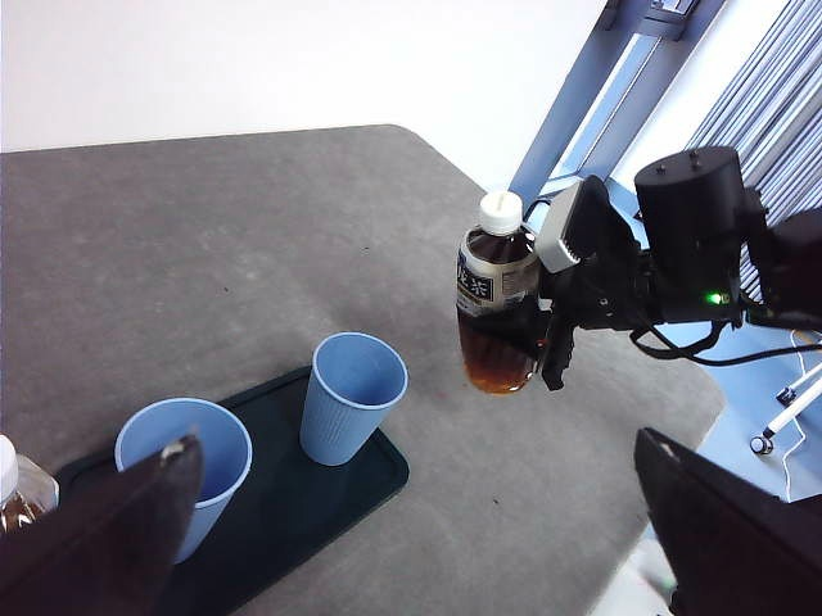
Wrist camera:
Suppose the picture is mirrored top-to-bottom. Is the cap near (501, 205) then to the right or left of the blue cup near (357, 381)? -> Right
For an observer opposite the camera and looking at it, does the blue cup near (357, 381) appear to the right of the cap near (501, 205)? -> Yes
